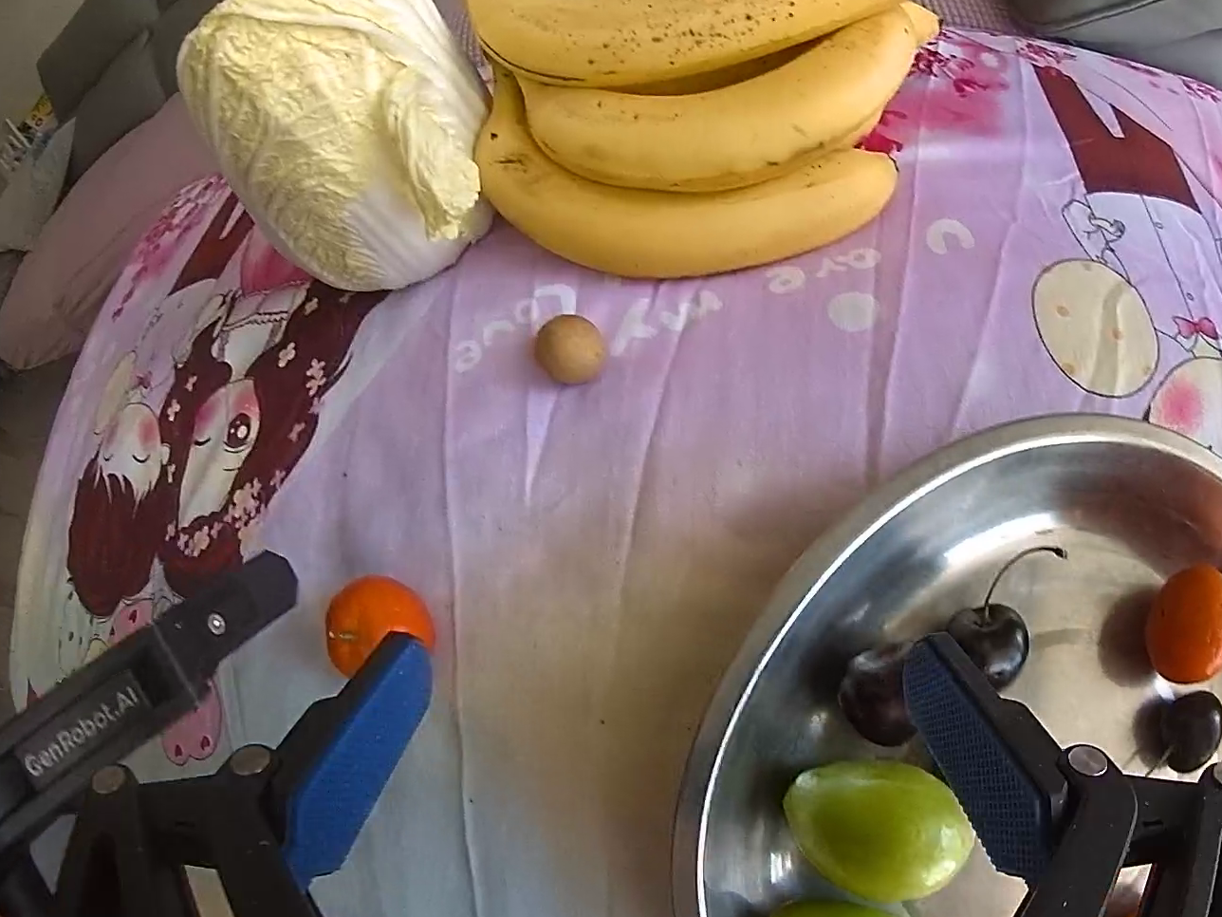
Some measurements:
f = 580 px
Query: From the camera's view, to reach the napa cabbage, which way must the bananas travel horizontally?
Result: left
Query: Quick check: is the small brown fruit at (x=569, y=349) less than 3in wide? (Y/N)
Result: Y
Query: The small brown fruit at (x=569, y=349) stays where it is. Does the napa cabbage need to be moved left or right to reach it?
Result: right
